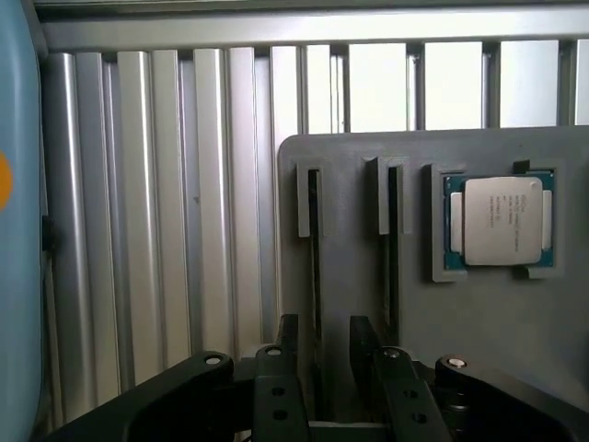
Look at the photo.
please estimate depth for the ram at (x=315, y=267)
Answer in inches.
~7.3 inches

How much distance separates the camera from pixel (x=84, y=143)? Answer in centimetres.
~19.6 centimetres

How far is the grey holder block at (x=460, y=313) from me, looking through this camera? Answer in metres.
~0.189 metres

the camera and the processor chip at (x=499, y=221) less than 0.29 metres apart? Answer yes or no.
yes

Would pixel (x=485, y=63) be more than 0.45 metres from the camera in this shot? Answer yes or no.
no

